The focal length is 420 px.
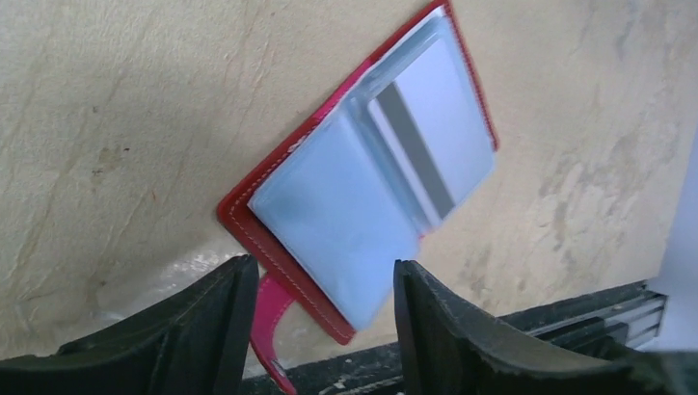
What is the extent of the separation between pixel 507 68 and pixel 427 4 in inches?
3.41

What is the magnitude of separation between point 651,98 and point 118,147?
0.537 meters

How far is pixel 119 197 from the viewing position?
0.140m

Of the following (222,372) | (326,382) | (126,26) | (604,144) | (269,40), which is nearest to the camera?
(222,372)

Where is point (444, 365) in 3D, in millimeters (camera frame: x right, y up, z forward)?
(19, -33, 80)

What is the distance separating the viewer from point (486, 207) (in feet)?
0.945

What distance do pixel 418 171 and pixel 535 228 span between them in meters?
0.178

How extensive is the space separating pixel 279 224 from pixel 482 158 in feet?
0.438

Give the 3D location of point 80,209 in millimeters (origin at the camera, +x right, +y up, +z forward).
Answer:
(-88, -4, 133)

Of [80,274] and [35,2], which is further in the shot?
[80,274]

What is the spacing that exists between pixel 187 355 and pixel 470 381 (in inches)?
2.14

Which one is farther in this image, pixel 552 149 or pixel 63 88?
pixel 552 149

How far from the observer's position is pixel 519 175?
0.308 meters

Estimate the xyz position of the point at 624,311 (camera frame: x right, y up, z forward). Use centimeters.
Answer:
(37.1, -15.4, 55.4)

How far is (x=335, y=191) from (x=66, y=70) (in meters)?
0.107

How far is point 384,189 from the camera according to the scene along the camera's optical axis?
0.204 m

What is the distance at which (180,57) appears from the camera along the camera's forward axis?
144mm

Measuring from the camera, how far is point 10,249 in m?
0.124

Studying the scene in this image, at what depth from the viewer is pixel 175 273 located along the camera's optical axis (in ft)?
0.517

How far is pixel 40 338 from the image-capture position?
133 millimetres

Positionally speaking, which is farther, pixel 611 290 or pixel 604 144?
pixel 611 290

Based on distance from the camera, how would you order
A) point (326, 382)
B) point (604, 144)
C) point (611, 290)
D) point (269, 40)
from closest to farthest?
point (269, 40) < point (326, 382) < point (604, 144) < point (611, 290)

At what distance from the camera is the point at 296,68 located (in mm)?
174
